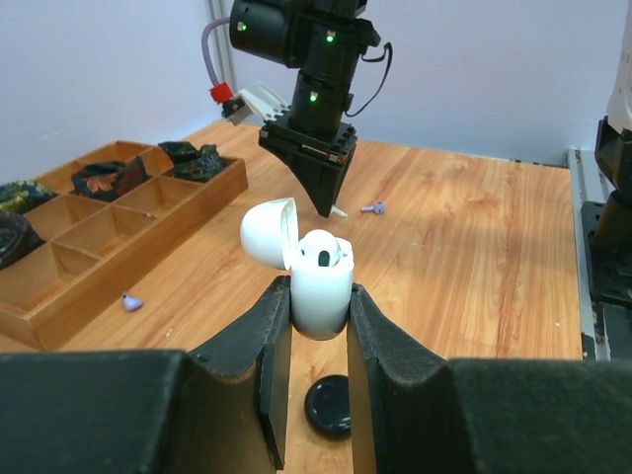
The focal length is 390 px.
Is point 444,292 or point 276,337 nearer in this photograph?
point 276,337

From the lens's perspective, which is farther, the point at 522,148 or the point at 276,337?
the point at 522,148

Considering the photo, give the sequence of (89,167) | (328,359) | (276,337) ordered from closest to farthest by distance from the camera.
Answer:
(276,337) → (328,359) → (89,167)

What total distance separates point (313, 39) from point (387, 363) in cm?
35.9

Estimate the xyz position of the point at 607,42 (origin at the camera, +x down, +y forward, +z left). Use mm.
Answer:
(-302, 584, -437)

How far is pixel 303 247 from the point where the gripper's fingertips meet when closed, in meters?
0.031

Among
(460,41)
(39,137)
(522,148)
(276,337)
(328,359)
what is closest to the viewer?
(276,337)

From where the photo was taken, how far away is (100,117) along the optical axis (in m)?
0.651

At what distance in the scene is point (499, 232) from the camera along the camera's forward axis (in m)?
0.480

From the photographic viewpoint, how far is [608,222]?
1.372 feet

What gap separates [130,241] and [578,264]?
19.35 inches

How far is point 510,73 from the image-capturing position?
65.9 centimetres

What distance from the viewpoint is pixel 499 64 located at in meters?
0.659

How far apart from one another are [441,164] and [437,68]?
19.7cm

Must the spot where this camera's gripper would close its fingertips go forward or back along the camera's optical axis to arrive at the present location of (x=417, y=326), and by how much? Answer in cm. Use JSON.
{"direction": "forward", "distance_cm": 21.4}

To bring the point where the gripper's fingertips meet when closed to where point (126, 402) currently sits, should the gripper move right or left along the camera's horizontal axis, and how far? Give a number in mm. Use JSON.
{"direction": "left", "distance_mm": 16}

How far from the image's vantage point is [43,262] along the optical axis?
41.2 centimetres

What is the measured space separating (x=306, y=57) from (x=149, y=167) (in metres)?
0.372

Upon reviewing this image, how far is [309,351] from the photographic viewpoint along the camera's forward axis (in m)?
0.345

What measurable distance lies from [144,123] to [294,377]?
24.52 inches

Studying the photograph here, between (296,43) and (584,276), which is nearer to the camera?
(296,43)

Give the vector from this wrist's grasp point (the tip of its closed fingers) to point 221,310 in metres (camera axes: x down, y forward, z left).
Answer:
(0.052, 0.240, 0.101)

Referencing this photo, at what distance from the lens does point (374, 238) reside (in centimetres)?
48.1

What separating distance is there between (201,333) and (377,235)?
0.786ft

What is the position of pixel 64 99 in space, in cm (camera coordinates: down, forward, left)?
(-21.9, 59.1, 40.0)

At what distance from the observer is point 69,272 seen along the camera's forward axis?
43.4 centimetres

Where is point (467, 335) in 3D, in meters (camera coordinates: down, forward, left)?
(0.087, 0.352, -0.133)
